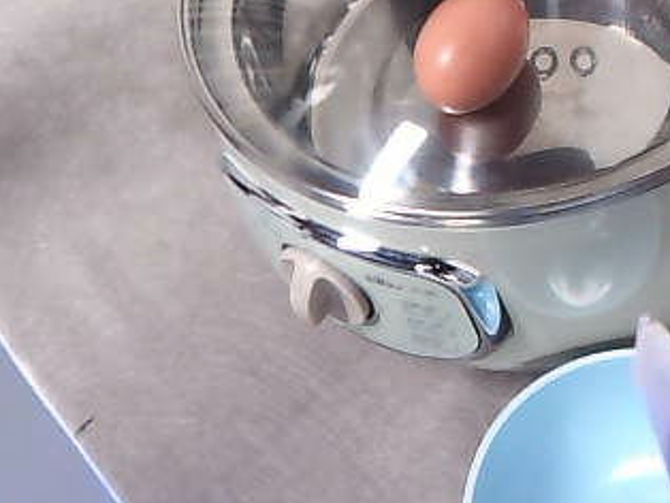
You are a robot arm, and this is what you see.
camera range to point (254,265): 18.4 in
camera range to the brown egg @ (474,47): 14.7 in
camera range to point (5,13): 24.1 in
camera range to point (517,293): 12.3 in
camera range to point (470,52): 14.7 in
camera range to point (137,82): 21.6 in
